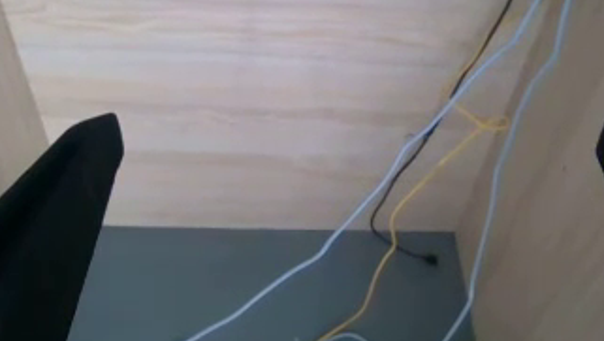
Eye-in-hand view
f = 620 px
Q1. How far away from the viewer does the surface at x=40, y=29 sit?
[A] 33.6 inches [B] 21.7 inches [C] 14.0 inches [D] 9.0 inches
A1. A

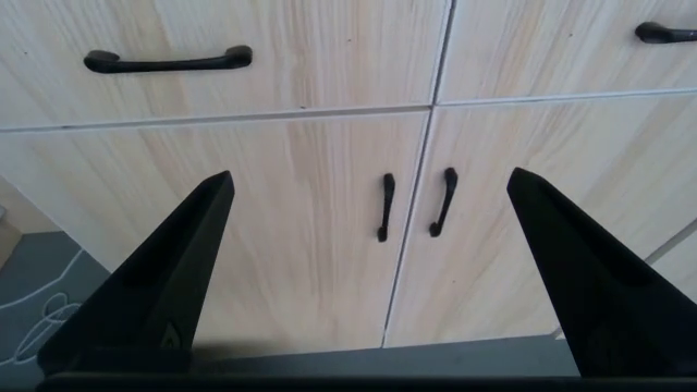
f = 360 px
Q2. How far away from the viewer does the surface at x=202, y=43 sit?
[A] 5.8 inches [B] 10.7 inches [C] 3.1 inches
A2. B

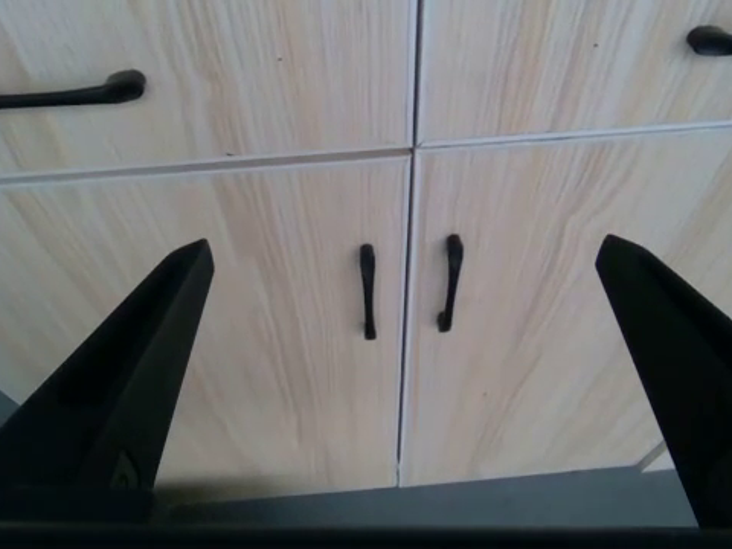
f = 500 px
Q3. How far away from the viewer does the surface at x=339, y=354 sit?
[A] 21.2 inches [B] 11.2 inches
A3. A

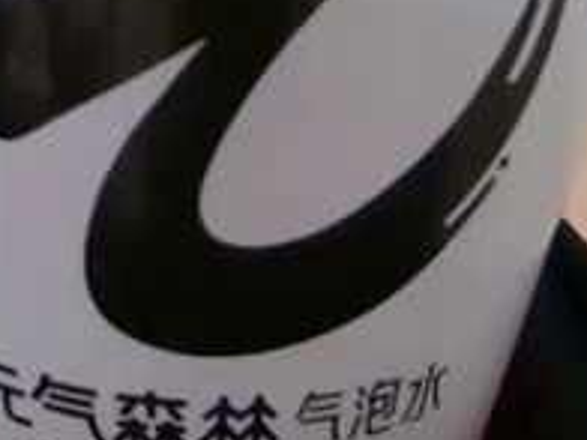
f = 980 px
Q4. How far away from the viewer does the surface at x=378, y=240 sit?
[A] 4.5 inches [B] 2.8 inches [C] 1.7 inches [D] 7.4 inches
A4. B

